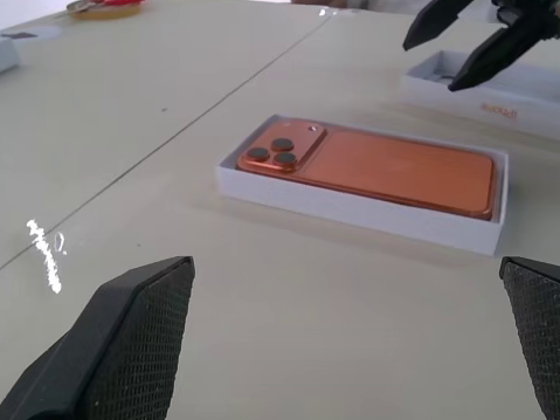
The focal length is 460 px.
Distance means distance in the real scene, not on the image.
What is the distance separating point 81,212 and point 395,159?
8.04 inches

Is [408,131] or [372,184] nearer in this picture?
[372,184]

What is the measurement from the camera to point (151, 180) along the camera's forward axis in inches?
12.98

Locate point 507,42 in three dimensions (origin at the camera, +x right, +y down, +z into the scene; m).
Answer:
(0.159, -0.117, 0.315)

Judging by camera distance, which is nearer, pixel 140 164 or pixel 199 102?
pixel 140 164

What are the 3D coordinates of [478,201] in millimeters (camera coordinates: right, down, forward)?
(112, -5, 254)

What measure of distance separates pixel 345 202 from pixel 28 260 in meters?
0.183

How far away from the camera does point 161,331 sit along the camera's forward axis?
84 mm

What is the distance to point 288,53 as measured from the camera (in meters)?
0.568

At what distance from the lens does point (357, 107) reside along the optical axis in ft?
1.389

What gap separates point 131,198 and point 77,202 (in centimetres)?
3.4

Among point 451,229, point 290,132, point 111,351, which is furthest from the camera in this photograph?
point 290,132

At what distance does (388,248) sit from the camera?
25.6 cm

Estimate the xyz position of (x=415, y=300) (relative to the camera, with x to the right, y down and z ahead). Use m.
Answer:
(0.067, 0.044, 0.222)

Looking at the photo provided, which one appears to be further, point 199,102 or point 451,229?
point 199,102

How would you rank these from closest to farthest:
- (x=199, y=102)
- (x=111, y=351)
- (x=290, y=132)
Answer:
(x=111, y=351) < (x=290, y=132) < (x=199, y=102)

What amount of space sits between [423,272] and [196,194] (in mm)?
156

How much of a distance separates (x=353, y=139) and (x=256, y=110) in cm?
13.3

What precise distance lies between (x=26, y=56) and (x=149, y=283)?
59.7 cm

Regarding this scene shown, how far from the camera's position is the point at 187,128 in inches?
15.82

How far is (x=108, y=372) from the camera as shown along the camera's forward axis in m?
0.063

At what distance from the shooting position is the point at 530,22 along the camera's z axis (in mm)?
309

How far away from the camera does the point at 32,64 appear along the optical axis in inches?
21.54
